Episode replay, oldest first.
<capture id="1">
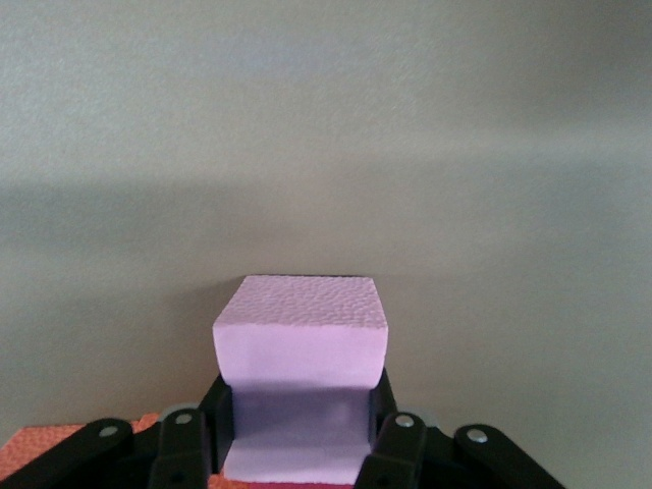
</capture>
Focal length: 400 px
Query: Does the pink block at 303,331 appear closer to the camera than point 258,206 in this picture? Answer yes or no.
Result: yes
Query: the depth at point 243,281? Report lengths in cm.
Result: about 17.8 centimetres
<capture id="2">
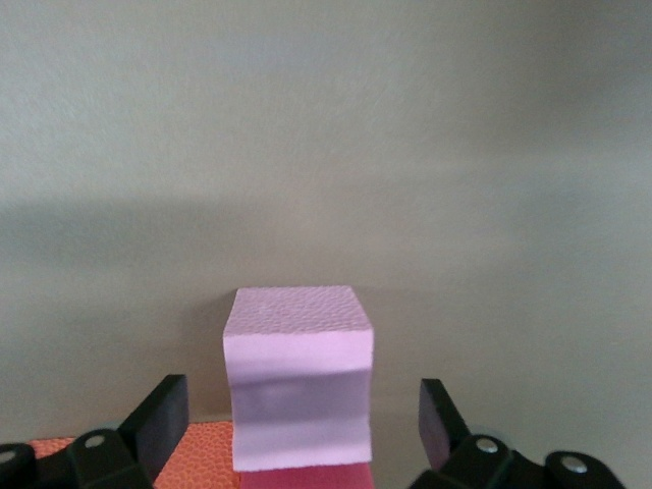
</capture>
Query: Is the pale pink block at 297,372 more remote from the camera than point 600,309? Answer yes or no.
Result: no
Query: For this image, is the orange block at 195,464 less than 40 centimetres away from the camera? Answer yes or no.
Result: yes
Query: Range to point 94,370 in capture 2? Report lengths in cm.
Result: about 21.2 centimetres
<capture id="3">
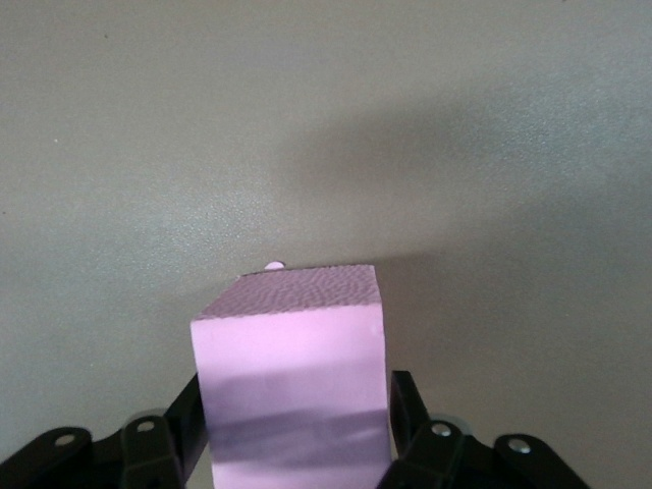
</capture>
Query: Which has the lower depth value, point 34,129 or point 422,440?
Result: point 422,440
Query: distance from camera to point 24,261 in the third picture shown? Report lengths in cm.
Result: about 18.5 centimetres
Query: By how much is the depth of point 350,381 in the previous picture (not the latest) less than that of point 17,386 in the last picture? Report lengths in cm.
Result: 3.3 centimetres
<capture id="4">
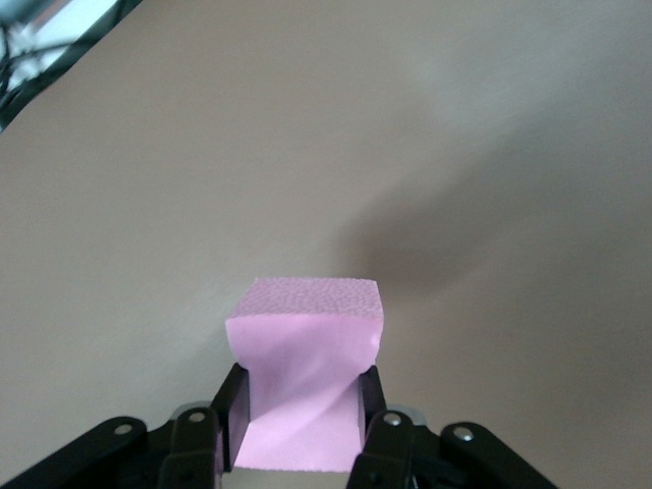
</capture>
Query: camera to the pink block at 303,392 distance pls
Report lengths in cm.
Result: about 14.2 centimetres
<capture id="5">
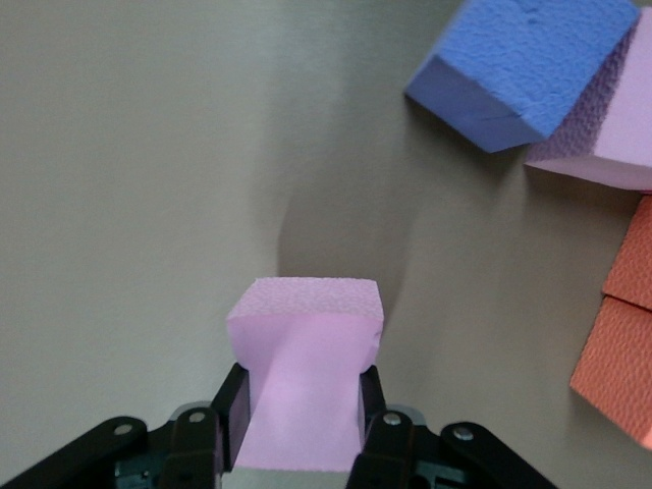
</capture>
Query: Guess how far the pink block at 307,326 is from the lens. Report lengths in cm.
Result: about 14.4 centimetres
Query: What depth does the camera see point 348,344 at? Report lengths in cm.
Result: about 14.5 centimetres
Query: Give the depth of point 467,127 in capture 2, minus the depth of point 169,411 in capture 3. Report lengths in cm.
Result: 8.4 centimetres
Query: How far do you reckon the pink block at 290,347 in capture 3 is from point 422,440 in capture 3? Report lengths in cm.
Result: about 4.6 centimetres
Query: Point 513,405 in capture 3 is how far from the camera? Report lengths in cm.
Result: about 18.5 centimetres
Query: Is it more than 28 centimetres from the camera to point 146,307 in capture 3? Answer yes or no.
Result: no
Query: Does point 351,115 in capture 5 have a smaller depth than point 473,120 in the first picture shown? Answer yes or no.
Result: no
